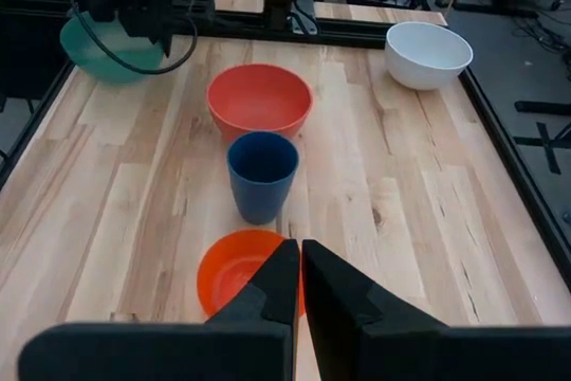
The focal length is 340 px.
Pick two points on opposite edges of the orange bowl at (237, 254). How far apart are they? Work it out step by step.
Actual size ≈ 9.6 cm
Edges: (199, 299), (258, 230)
Size in pixels = √((258 - 199)² + (299 - 230)²) = 91 px
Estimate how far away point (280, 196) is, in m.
0.39
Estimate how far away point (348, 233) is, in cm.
44.3
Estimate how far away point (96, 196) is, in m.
0.45
